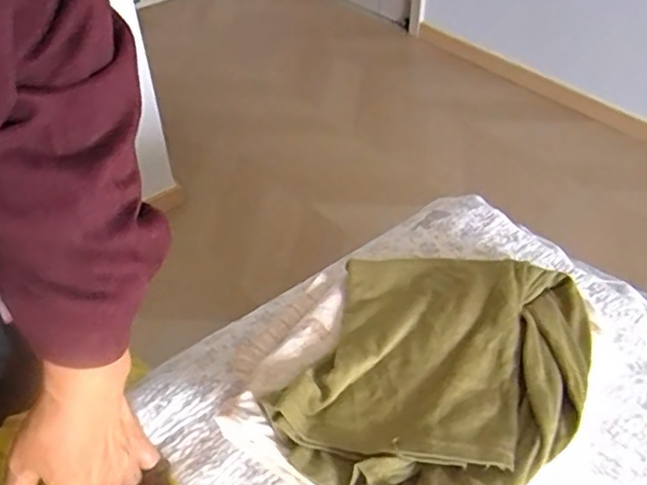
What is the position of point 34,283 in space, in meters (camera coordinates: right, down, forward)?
(-0.174, 0.025, 0.373)

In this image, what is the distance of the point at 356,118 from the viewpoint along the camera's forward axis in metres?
2.13

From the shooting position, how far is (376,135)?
2.04m

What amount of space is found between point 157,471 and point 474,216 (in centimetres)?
42.9

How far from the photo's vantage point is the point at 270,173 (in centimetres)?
179.0

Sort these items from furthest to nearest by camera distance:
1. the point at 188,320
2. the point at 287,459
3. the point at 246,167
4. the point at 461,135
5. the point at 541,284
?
the point at 461,135 > the point at 246,167 > the point at 188,320 > the point at 541,284 > the point at 287,459

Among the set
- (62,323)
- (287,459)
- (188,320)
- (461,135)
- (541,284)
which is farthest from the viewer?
(461,135)

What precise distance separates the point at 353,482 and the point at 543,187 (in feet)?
5.16

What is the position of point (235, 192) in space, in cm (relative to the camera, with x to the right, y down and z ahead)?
(-24.6, -13.8, 174.5)

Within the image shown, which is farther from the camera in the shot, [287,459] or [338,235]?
[338,235]

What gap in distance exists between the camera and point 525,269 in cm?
57.5

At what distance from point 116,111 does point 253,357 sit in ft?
0.80

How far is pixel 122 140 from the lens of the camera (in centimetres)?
35.6

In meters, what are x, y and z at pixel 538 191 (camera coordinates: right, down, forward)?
(0.616, -0.147, 1.819)

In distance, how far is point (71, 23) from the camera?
11.85 inches

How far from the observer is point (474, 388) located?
1.574ft

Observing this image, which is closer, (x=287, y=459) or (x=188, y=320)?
(x=287, y=459)

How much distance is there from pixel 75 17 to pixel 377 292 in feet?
1.13

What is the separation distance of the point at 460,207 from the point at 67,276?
47.6 cm

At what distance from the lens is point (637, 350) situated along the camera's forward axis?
22.61 inches

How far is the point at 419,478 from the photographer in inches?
16.47

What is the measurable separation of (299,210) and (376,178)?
0.944ft

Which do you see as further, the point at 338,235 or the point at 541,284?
the point at 338,235
